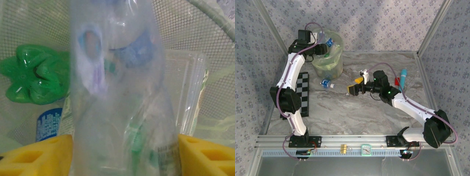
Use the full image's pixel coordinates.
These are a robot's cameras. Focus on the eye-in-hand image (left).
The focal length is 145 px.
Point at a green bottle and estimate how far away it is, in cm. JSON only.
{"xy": [33, 75], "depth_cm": 13.2}
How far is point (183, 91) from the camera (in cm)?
15.3
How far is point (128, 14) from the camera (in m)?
0.18
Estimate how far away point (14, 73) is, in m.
0.13
